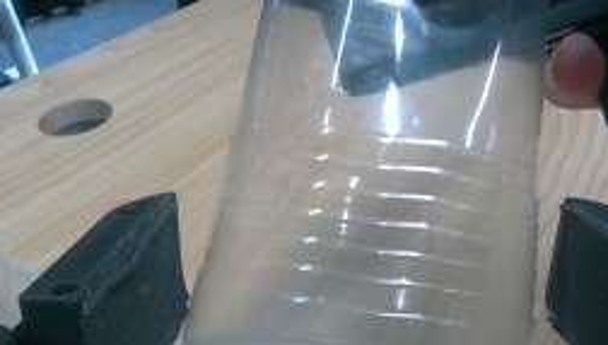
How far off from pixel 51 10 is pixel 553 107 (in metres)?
2.21

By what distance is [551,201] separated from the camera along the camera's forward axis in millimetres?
283

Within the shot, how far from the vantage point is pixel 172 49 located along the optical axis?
459 millimetres

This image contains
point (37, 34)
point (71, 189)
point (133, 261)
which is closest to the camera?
point (133, 261)

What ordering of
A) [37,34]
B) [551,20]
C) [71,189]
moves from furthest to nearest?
[37,34], [71,189], [551,20]

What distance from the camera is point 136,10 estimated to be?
217.4cm

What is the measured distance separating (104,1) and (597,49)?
96.08 inches

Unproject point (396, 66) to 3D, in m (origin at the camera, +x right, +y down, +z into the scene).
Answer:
(0.014, -0.016, 0.078)

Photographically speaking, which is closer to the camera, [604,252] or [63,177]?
[604,252]

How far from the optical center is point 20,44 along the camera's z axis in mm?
1575

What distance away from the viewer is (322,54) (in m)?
0.08

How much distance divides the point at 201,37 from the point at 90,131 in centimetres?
15.8

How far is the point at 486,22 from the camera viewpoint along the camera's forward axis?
0.08 meters

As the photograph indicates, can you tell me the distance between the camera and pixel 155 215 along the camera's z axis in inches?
3.53

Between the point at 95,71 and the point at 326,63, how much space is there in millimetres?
393

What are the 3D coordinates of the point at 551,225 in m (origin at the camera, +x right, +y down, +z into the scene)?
(0.129, 0.028, 0.268)

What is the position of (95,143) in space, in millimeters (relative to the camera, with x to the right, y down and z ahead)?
(-135, -18, 345)

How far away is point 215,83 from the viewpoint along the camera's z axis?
406 mm

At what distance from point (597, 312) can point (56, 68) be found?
44.5 centimetres

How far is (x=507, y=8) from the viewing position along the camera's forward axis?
0.265 ft

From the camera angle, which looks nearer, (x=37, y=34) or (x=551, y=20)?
(x=551, y=20)

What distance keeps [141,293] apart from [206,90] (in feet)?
1.09

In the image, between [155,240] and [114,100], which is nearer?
[155,240]
